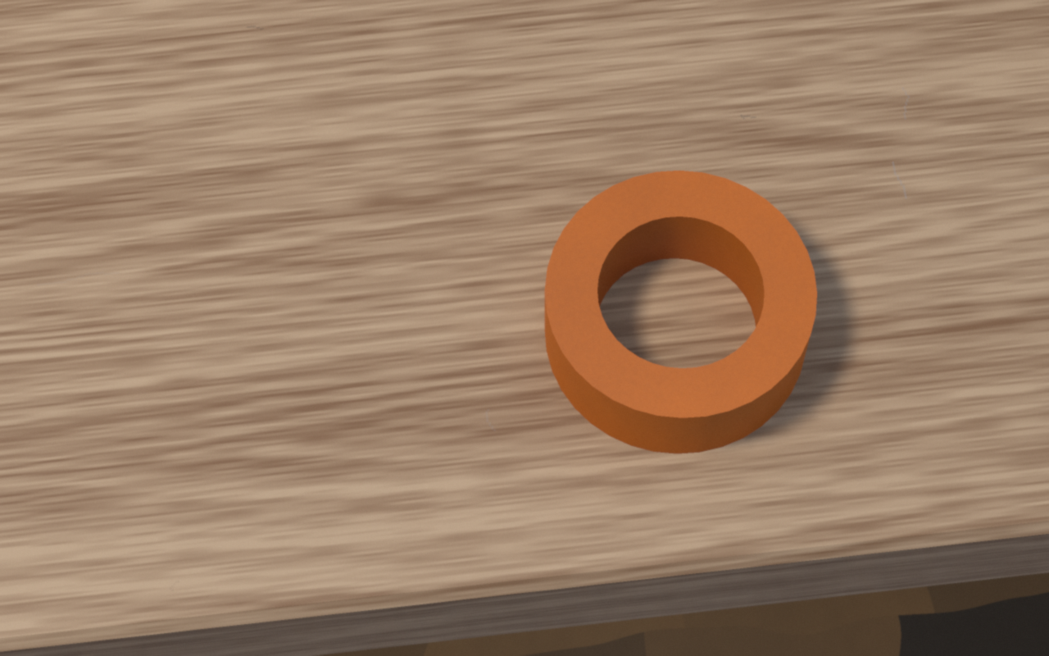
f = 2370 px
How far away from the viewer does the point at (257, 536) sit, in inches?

~17.9 inches.

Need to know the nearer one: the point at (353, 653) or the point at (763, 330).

The point at (763, 330).

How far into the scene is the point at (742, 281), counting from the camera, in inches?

~18.5 inches.

